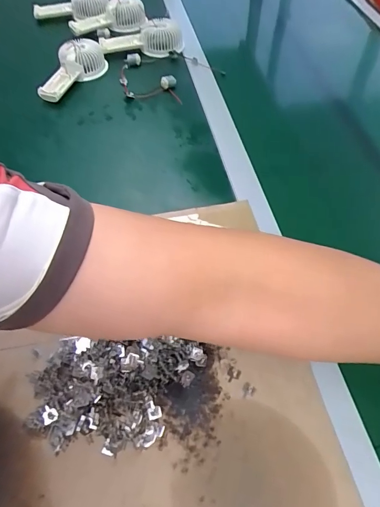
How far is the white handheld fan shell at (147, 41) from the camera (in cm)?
72.2
